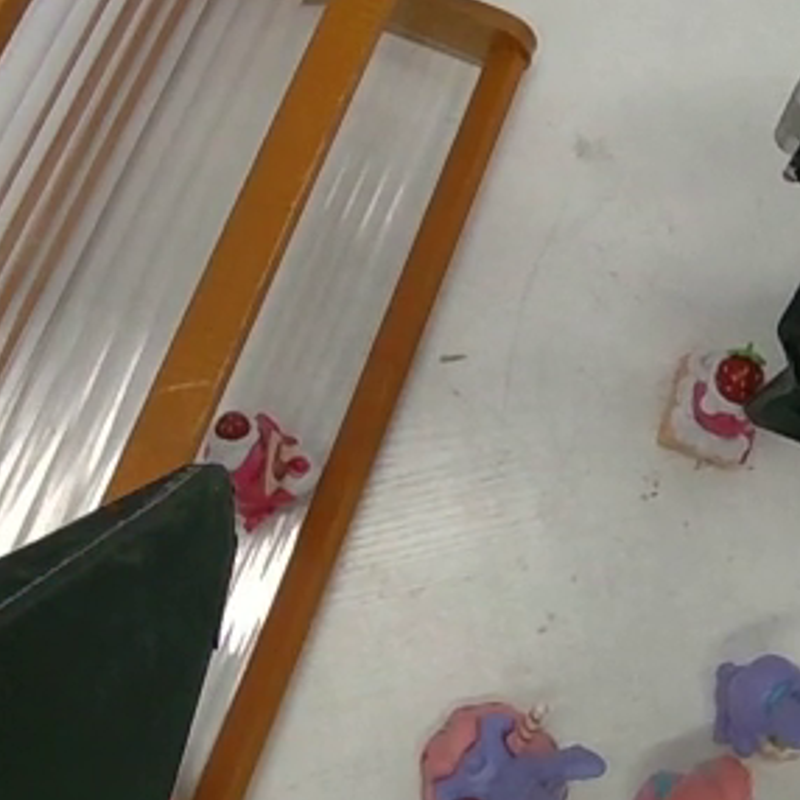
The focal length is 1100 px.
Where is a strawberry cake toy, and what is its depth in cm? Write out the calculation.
Location: (711, 429)
Edges: (701, 463), (723, 353)
Size in pixels = √((723 - 701)² + (463 - 353)²) = 112 px
Physical size ≈ 5.4 cm
Depth = focal length · physical size / size in pixels = 1100 · 5.4 / 112 = 53.0 cm
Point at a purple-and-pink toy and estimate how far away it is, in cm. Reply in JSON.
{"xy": [767, 697], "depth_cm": 45.1}
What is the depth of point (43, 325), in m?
0.495
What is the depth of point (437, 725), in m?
0.480
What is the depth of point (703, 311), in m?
0.547
